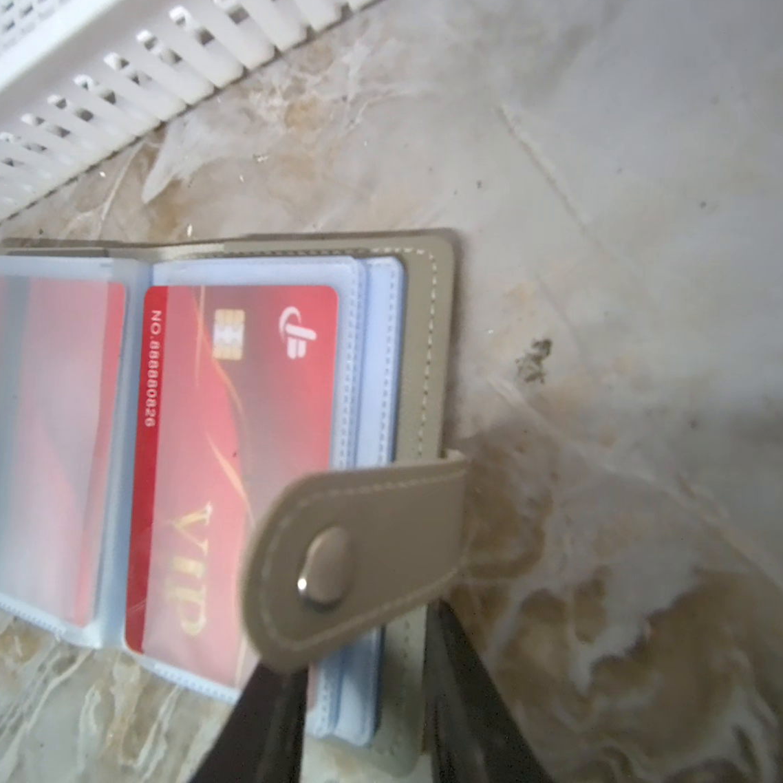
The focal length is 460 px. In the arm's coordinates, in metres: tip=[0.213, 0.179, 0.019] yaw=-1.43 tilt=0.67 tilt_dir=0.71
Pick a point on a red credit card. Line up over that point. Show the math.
Red credit card: at (238, 351)
Where the gripper would land: (376, 627)
Gap right in the image ≈ -0.033 m
Gap up in the image ≈ 0.054 m
Image right, in the arm's axes = (cos(yaw), sin(yaw)) = (cos(-1.43), sin(-1.43)) = (0.140, -0.990)
Image up, in the arm's axes = (-sin(yaw), cos(yaw)) = (0.990, 0.140)
Move = gap right × image right + gap up × image up = -0.033 × (0.140, -0.990) + 0.054 × (0.990, 0.140) = (0.049, 0.040) m
New position = tip + move = (0.213, 0.179) + (0.049, 0.040) = (0.262, 0.219) m
Distance to move = √(0.049² + 0.040²) = 0.063 m
Lined up to begin with (within 0.02 m)? 0.063 ≥ 0.02, so no
